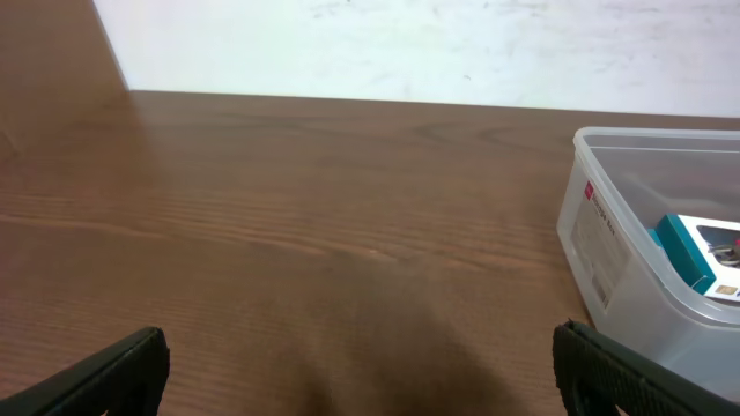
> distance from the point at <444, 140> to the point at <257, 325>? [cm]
around 34 cm
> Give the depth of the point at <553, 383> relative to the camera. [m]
around 0.24 m
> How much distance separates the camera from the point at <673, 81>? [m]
around 0.54 m
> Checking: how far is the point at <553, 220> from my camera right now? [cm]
around 37 cm
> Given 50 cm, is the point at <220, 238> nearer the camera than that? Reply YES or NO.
YES
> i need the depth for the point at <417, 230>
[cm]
around 36 cm
